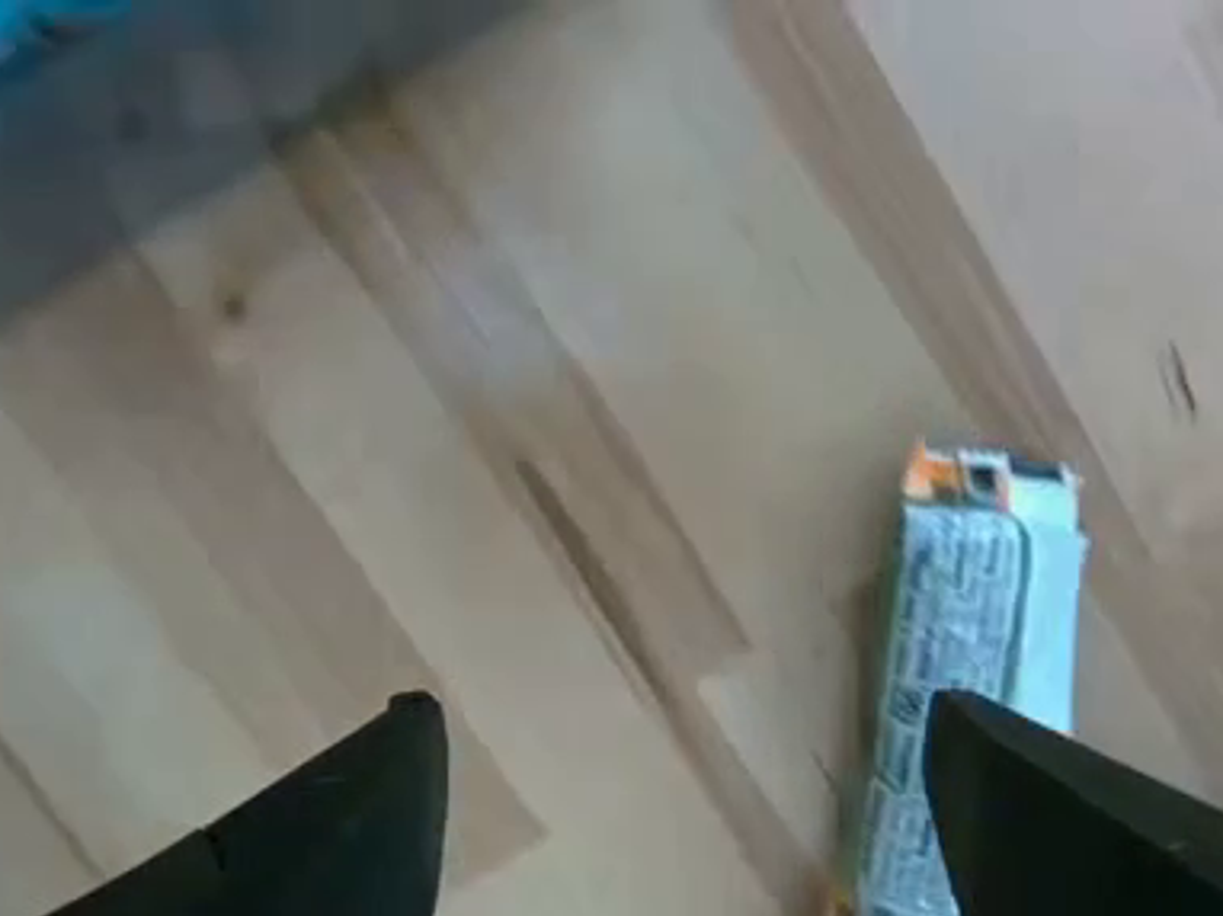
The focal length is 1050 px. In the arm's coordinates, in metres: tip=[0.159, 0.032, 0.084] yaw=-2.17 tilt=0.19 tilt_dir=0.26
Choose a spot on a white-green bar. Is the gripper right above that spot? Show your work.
White-green bar: at (958, 629)
Spot straight below the gripper: (740, 551)
Gap right in the picture ≈ 0.038 m
Gap up in the picture ≈ -0.007 m
Picture right, in the arm's axes = (cos(yaw), sin(yaw)) = (cos(-2.17), sin(-2.17)) = (-0.564, -0.826)
Picture up, in the arm's axes = (-sin(yaw), cos(yaw)) = (0.826, -0.564)
Move = gap right × picture right + gap up × picture up = 0.038 × (-0.564, -0.826) + (-0.007) × (0.826, -0.564) = (-0.027, -0.027) m
Goal = tip + move = (0.159, 0.032) + (-0.027, -0.027) = (0.132, 0.005) m
Distance to move = √((-0.027)² + (-0.027)²) = 0.038 m
Lined up (within 0.02 m)? 0.038 ≥ 0.02, so no
